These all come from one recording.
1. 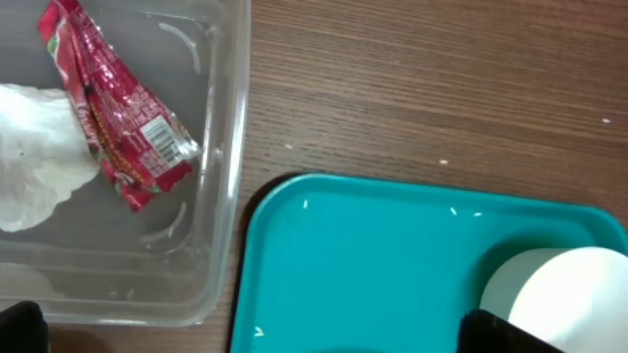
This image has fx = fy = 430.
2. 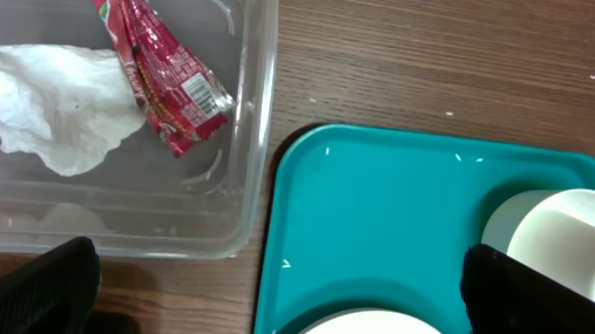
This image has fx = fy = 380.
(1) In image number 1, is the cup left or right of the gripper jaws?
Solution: Right.
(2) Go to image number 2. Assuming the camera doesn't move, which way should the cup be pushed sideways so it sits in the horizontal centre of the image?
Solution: Left.
